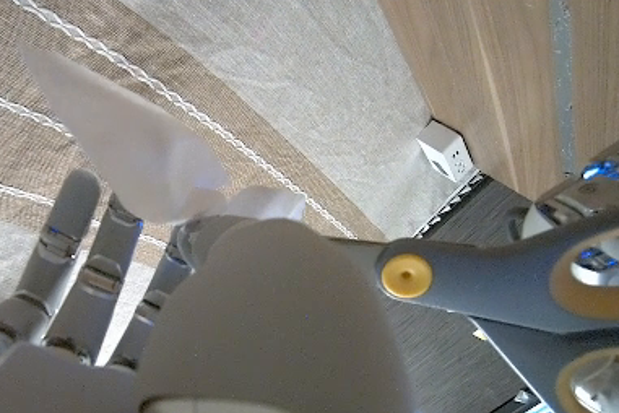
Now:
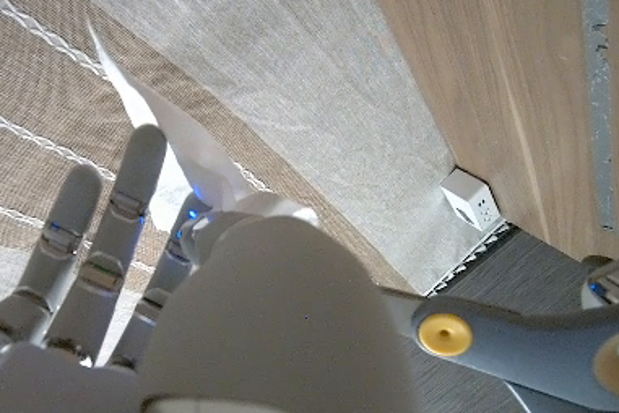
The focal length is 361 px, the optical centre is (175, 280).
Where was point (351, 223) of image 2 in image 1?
[330, 180]
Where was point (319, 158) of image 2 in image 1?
[297, 115]
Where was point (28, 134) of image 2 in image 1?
[1, 101]
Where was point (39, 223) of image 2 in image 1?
[20, 193]
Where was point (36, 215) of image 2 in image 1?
[16, 185]
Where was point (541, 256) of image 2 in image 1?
[513, 205]
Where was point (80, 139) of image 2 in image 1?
[55, 105]
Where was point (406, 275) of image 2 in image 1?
[384, 228]
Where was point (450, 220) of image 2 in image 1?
[426, 172]
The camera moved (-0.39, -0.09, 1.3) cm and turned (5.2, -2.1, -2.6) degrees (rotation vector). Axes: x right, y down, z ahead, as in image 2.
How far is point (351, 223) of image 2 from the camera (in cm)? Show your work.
Match in image 1: (330, 180)
Lens distortion: small, but non-square pixels can throw off triangulation
Depth ≈ 69.7 cm
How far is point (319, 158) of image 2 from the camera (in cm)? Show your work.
Match in image 1: (297, 115)
Lens distortion: small, but non-square pixels can throw off triangulation
Depth ≈ 59.4 cm
